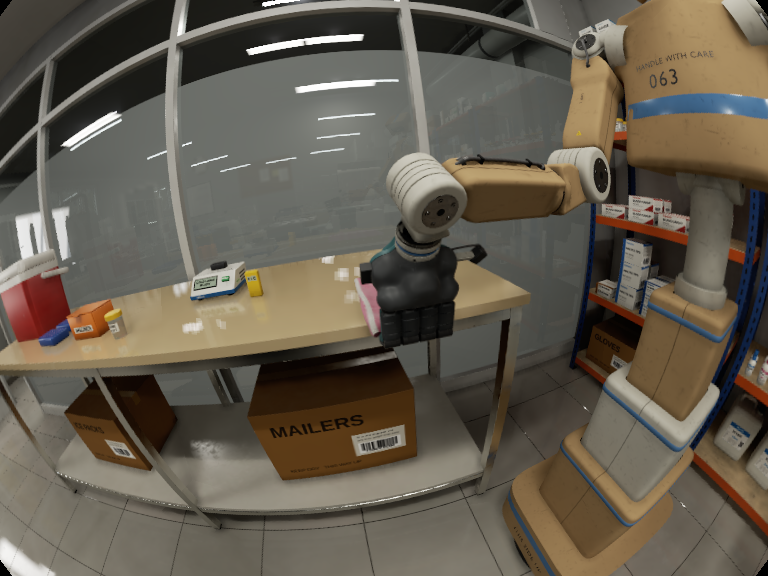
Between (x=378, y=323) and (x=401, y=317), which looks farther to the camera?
(x=378, y=323)

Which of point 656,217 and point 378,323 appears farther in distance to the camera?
point 656,217

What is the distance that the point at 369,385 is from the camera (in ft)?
2.682

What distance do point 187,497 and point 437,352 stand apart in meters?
1.283

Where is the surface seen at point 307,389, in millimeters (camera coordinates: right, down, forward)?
(-236, 314, 817)

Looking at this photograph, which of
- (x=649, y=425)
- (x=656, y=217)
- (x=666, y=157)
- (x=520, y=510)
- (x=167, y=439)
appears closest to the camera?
(x=666, y=157)

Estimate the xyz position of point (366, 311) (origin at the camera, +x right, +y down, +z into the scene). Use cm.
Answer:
(-3.4, 4.6, 55.2)

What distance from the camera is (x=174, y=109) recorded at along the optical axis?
0.805 meters

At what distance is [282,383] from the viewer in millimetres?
850

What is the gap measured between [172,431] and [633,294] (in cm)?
232.8

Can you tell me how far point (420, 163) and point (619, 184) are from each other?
1843 millimetres

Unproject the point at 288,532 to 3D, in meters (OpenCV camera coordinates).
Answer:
(-0.362, 0.927, 0.749)

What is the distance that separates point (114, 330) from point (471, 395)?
159.4 centimetres

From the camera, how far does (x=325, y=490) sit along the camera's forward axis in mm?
777

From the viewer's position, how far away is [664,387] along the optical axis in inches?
13.10

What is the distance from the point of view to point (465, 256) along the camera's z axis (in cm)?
40.6

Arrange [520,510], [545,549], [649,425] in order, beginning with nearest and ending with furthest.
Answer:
1. [649,425]
2. [545,549]
3. [520,510]

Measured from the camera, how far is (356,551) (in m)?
0.685

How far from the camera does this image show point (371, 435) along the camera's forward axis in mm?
811

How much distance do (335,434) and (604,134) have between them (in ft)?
3.283

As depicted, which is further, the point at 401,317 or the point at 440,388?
the point at 440,388

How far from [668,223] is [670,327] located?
85.4cm

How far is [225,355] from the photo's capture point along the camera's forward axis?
1.580 ft
